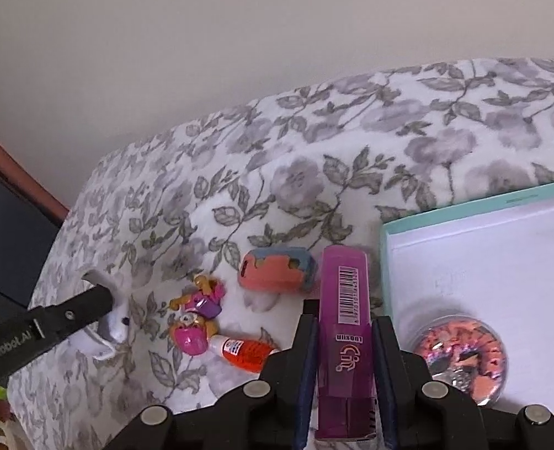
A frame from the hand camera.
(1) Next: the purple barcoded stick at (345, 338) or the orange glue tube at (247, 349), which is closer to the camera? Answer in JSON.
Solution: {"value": "purple barcoded stick"}
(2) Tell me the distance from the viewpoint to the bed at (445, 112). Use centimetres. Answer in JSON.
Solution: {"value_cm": 31.8}
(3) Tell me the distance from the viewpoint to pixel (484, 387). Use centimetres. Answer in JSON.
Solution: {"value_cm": 15.2}
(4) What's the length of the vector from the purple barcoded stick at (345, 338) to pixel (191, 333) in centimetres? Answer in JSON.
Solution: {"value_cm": 21.9}
